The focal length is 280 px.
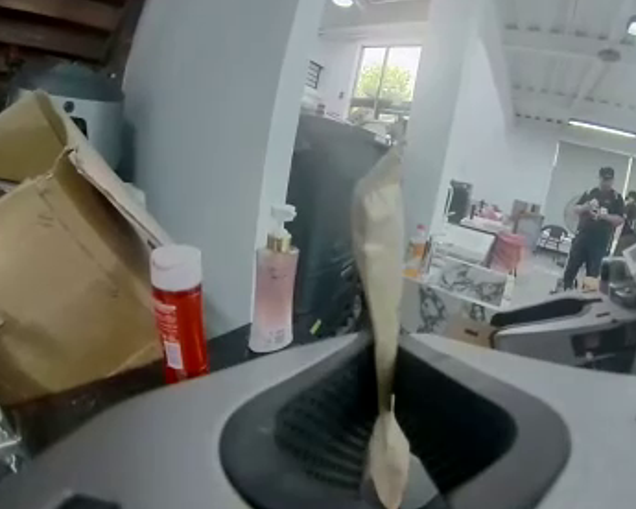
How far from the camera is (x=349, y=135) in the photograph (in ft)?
3.19

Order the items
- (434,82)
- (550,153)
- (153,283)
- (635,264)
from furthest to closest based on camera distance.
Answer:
1. (550,153)
2. (434,82)
3. (153,283)
4. (635,264)

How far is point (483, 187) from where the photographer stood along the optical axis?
4.43m

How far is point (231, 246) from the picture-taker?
0.88m

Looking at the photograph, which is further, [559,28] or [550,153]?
[550,153]

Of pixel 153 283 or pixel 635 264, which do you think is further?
pixel 153 283

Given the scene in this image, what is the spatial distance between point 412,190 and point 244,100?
36.32 inches

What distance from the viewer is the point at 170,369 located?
14.14 inches

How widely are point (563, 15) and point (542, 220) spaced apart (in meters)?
3.77

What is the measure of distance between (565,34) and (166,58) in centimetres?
349.0

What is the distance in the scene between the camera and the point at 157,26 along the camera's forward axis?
117.7 cm

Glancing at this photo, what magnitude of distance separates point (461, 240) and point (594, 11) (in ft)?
8.05

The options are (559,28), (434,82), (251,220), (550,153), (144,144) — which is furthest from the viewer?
(550,153)

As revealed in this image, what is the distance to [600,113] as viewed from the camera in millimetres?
2586

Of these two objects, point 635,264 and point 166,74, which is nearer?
point 635,264

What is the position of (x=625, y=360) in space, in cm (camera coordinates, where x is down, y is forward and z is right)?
(10.0, 13.4, 22.9)

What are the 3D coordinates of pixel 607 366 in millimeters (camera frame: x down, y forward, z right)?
(104, 145, 219)

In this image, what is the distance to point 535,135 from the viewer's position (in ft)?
12.07

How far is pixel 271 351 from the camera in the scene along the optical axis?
1.661 ft

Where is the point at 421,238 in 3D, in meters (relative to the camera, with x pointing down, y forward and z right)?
(-0.052, 1.000, 0.387)

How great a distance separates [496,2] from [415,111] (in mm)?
1855

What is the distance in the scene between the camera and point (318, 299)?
118.6 cm

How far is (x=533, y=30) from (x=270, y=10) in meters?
3.06
